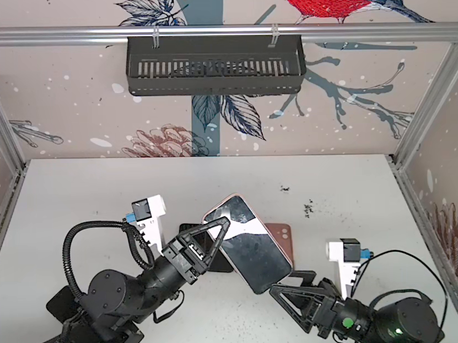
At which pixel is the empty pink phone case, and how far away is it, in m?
(280, 234), 1.071 m
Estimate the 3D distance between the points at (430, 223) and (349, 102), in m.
0.417
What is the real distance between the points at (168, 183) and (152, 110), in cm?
21.7
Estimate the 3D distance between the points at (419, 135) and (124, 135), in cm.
89.0
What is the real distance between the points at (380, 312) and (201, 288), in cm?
46.5
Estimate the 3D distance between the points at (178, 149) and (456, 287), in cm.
84.8
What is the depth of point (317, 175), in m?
1.219
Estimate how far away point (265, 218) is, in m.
1.115
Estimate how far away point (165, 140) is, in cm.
124.7
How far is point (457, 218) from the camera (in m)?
1.019
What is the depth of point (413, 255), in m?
0.536
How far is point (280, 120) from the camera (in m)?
1.200
